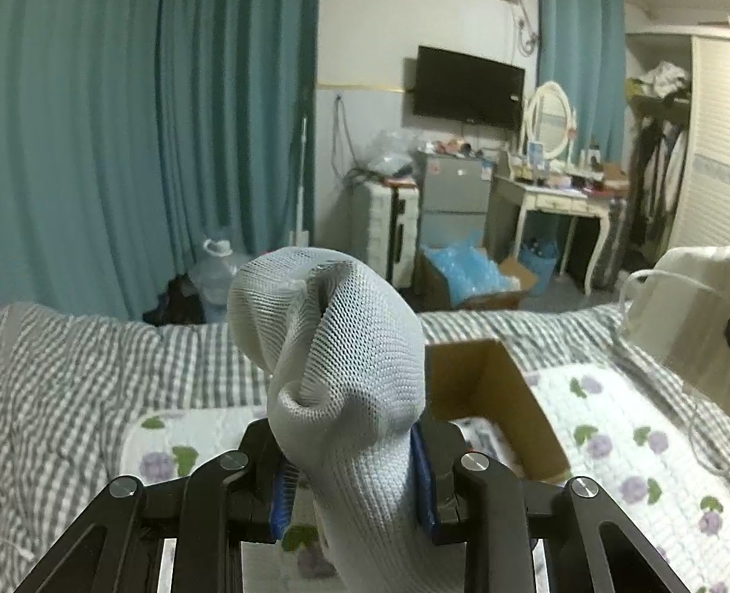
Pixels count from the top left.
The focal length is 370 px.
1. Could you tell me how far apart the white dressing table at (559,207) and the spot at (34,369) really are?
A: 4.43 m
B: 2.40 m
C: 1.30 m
B: 2.40 m
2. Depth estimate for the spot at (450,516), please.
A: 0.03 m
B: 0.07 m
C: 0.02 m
B: 0.07 m
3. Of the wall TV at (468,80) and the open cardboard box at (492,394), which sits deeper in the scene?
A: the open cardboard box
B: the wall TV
B: the wall TV
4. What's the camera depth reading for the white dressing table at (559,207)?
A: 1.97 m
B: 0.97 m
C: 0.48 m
A: 1.97 m
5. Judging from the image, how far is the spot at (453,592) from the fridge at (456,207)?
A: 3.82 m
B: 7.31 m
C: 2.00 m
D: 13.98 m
C: 2.00 m
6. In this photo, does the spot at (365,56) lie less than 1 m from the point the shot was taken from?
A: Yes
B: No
B: No
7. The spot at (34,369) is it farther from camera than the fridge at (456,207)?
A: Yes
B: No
B: No
